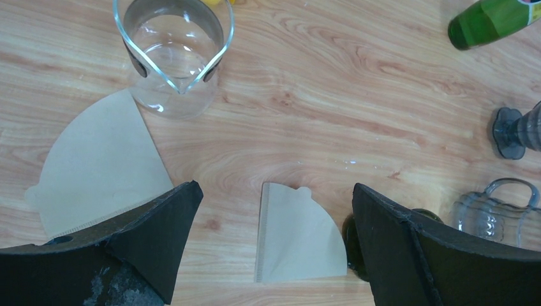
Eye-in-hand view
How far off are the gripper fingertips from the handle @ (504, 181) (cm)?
~44.5 cm
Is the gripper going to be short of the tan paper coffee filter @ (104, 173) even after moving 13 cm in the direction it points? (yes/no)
No
